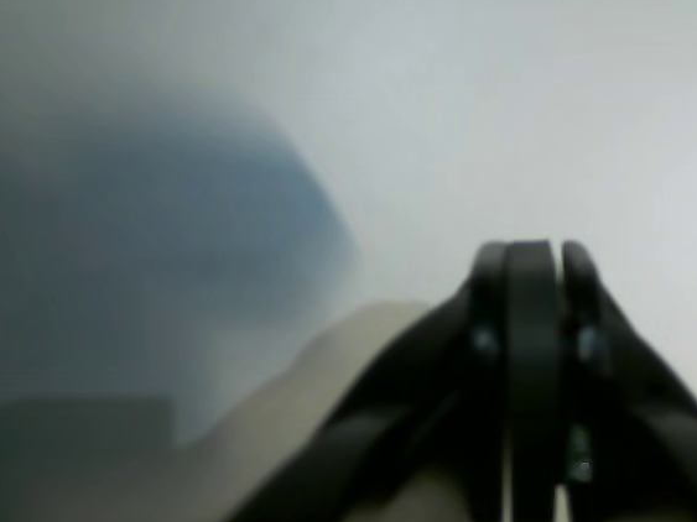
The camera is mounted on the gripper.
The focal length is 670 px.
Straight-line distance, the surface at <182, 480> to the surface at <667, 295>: 0.124 m.
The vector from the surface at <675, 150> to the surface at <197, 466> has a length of 0.137 m.
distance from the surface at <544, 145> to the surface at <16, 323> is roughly 0.133 m
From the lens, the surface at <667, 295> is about 0.147 m away.
